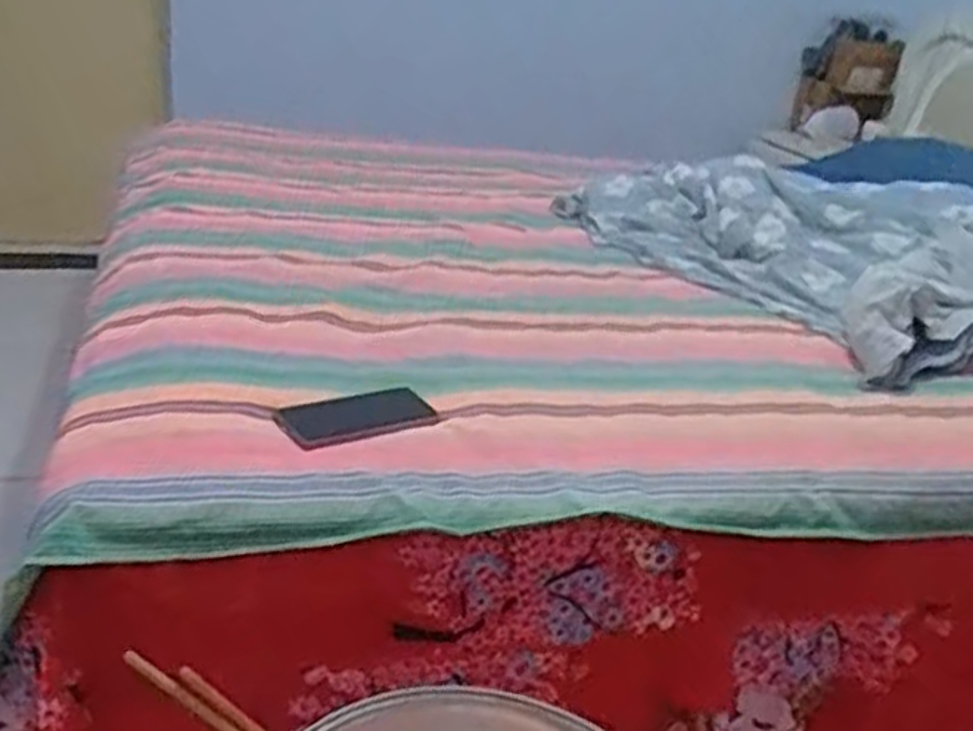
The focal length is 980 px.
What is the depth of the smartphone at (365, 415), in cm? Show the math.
Edge pixels: (282, 432), (427, 403)
Real size parallel to the image plane ~ 15.5 cm
Size in pixels = sqrt((427 - 282)**2 + (432 - 403)**2) = 148 px
Distance from the camera = focal length * real size / size in pixels = 980 * 15.5 / 148 = 102.6 cm
